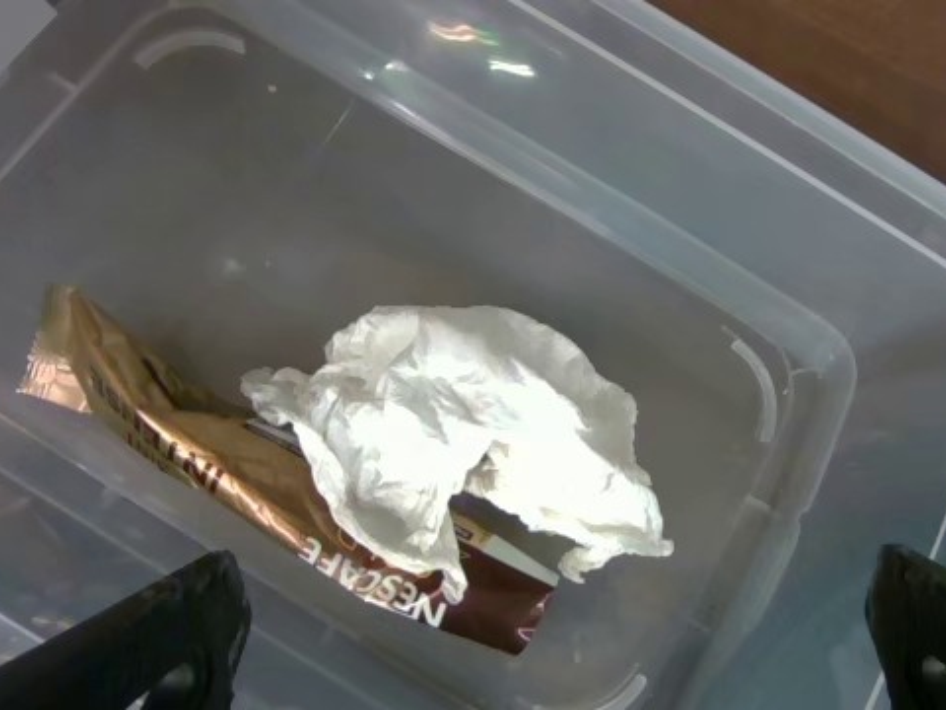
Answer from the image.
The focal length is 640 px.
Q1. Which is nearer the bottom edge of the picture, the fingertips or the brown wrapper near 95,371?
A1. the fingertips

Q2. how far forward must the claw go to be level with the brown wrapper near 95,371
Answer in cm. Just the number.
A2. 9.4

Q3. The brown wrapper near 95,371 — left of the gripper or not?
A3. yes

